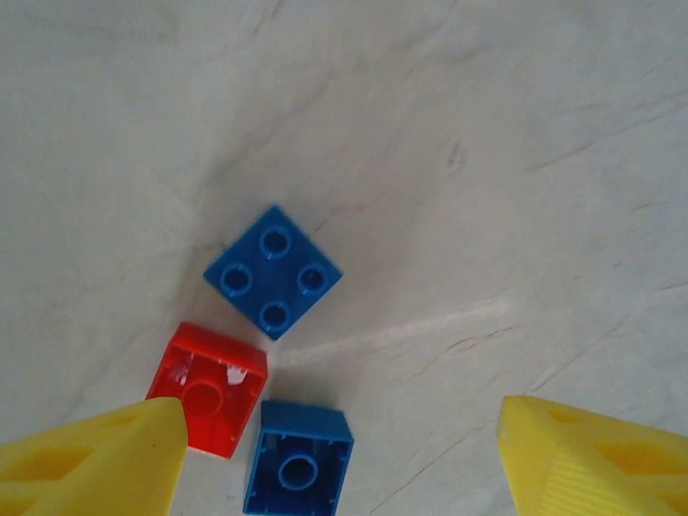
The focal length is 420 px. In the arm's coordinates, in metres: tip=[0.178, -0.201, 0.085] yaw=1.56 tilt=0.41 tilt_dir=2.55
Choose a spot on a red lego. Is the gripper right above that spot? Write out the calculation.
Red lego: at (209, 370)
Spot straight below the gripper: (299, 335)
Gap right in the image: about -0.031 m
Gap up in the image: about -0.002 m
Image right, in the arm's axes = (cos(yaw), sin(yaw)) = (cos(1.56), sin(1.56)) = (0.011, 1.000)
Image up, in the arm's axes = (-sin(yaw), cos(yaw)) = (-1.000, 0.011)
Move = gap right * image right + gap up * image up = -0.031 * (0.011, 1.000) + (-0.002) * (-1.000, 0.011) = (0.002, -0.031) m
Target = tip + move = (0.178, -0.201) + (0.002, -0.031) = (0.180, -0.232) m
Length of the move = sqrt(0.002^2 + (-0.031)^2) = 0.031 m
Lined up (within 0.02 m)? 0.031 >= 0.02, so no
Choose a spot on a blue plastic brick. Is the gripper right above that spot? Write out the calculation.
Blue plastic brick: at (273, 273)
Spot straight below the gripper: (299, 335)
Gap right in the image: about -0.010 m
Gap up in the image: about 0.027 m
Image right, in the arm's axes = (cos(yaw), sin(yaw)) = (cos(1.56), sin(1.56)) = (0.011, 1.000)
Image up, in the arm's axes = (-sin(yaw), cos(yaw)) = (-1.000, 0.011)
Move = gap right * image right + gap up * image up = -0.010 * (0.011, 1.000) + 0.027 * (-1.000, 0.011) = (-0.027, -0.010) m
Target = tip + move = (0.178, -0.201) + (-0.027, -0.010) = (0.151, -0.211) m
Length of the move = sqrt((-0.027)^2 + (-0.010)^2) = 0.029 m
Lined up (within 0.02 m)? 0.029 >= 0.02, so no
